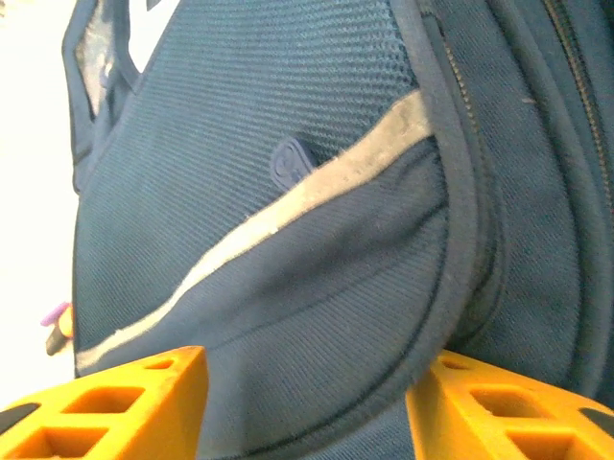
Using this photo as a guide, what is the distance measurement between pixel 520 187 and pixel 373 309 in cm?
5.3

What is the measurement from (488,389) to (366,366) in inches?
0.91

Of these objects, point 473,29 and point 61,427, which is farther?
point 473,29

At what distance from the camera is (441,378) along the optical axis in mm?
73

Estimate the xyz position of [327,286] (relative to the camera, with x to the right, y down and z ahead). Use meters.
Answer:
(0.005, 0.013, 0.084)

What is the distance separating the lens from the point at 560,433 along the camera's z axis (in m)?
0.058

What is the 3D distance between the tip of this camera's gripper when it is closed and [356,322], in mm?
24

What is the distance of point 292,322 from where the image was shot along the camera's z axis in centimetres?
8.8

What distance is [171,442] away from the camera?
7.1cm

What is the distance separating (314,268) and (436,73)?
47 millimetres

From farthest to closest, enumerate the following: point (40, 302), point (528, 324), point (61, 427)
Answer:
point (40, 302)
point (528, 324)
point (61, 427)

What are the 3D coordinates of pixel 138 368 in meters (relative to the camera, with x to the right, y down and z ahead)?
(-0.034, 0.029, 0.078)

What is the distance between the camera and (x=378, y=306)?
7.5 centimetres

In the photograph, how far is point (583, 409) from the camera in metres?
0.063

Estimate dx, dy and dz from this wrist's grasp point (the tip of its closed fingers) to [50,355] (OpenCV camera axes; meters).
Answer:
(-0.321, 0.127, 0.378)

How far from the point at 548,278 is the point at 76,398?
10.6cm

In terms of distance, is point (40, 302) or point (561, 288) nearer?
point (561, 288)

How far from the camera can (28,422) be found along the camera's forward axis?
0.060 m

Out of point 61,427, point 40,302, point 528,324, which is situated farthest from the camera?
point 40,302

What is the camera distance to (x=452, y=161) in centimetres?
6.8

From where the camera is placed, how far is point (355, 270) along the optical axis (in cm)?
8.0

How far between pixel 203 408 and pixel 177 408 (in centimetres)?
1.8

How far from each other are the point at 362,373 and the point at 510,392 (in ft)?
0.092

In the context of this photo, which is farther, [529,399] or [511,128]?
[511,128]

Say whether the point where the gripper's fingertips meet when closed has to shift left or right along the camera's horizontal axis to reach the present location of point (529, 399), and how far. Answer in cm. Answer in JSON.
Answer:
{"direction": "right", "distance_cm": 4.0}

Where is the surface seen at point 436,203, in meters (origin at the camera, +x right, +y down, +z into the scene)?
(0.024, -0.004, 0.069)

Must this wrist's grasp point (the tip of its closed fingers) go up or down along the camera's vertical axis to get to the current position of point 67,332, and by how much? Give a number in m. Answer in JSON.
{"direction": "down", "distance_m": 0.086}
